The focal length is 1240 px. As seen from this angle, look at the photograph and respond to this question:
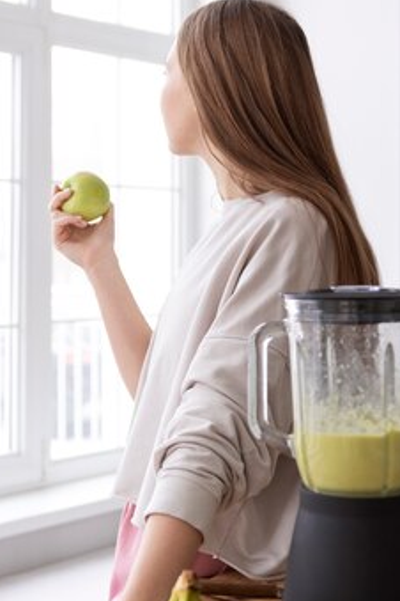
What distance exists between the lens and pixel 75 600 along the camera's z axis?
305 cm

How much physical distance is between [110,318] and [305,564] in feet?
2.52

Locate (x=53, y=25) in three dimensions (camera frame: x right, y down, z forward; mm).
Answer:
(-431, -808, 3597)

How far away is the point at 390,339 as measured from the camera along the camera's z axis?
3.42 feet

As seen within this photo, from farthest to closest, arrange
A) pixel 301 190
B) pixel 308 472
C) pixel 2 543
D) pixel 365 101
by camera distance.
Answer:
pixel 365 101, pixel 2 543, pixel 301 190, pixel 308 472

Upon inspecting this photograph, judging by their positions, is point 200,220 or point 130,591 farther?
point 200,220

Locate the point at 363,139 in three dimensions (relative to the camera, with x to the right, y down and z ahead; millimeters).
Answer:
(504, -495, 3788)

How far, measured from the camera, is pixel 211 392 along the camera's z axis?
4.07 feet

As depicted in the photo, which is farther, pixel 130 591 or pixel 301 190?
pixel 301 190

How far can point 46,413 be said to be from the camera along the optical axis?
3.61 metres

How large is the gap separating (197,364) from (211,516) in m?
0.17

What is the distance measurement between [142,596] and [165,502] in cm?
9

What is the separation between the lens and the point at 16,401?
3542mm

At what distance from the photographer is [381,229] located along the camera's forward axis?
3752 mm

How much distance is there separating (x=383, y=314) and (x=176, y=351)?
44 cm

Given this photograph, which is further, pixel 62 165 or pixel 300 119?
pixel 62 165

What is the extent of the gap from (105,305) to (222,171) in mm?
362

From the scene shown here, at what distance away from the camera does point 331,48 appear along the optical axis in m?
3.86

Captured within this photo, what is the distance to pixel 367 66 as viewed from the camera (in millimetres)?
3775

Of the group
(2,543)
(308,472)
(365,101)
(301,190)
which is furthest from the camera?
(365,101)

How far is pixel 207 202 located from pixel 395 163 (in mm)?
731

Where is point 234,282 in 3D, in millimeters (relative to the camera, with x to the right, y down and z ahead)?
(37, -19, 1338)

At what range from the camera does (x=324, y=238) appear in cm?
135
